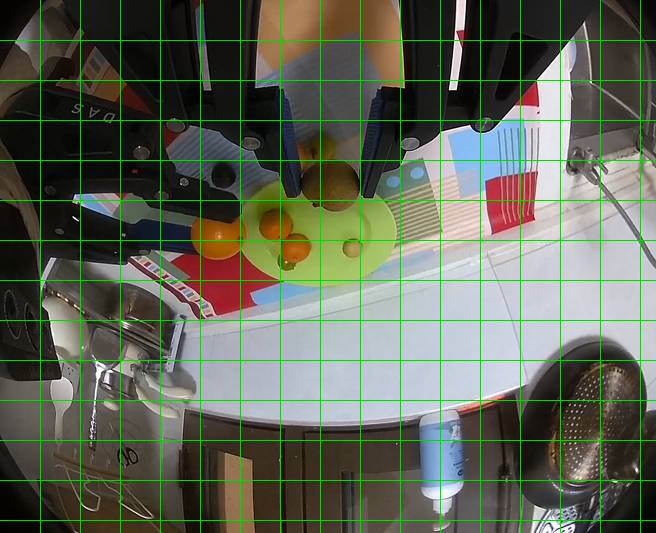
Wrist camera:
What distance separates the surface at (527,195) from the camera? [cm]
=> 27.7 cm
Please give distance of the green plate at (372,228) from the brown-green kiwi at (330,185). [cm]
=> 22.9 cm
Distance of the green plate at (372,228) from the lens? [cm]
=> 33.4 cm
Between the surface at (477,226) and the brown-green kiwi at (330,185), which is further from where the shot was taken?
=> the surface at (477,226)
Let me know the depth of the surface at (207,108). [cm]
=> 6.4 cm
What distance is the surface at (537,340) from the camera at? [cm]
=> 23.5 cm
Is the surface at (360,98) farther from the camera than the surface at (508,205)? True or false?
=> false
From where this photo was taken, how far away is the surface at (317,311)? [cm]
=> 43.7 cm
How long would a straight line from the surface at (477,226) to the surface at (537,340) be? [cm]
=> 19.1 cm
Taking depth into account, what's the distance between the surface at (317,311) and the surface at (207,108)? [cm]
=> 40.2 cm
